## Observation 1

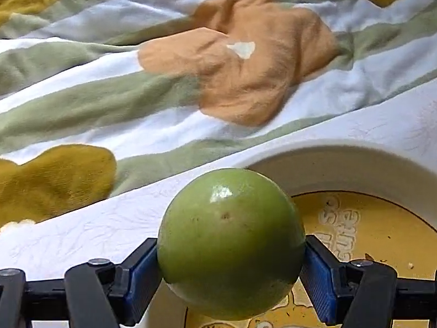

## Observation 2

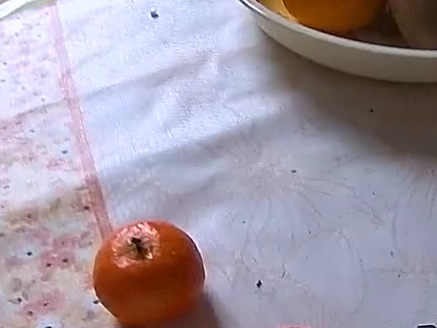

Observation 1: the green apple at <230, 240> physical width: 5 centimeters
